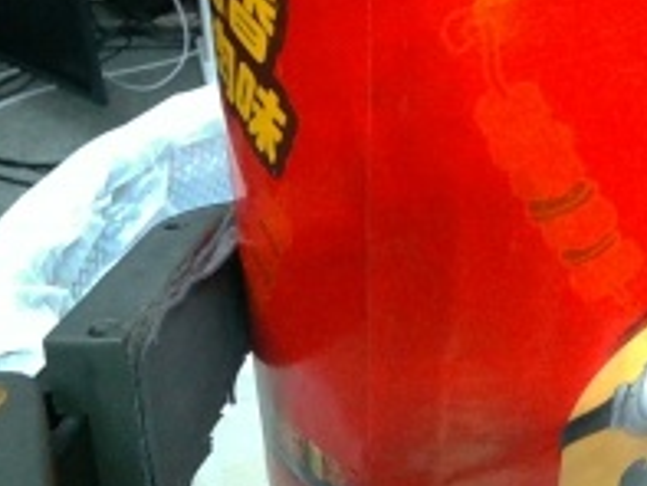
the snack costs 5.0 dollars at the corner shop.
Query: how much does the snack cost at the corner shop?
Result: it costs 5.0 dollars.
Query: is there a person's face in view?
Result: no, there's no face in view.
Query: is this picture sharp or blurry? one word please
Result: blurry
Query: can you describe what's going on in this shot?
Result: a big red container with yellow writing on it fills most of the view, with a dark gripper finger pressed up against its left side. behind it there's some white crinkly plastic, and a few cables on a grey surface in the upper left.
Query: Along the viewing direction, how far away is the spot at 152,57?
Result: 209.9 centimeters
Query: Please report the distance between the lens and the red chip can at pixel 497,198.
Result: 5.8 centimeters
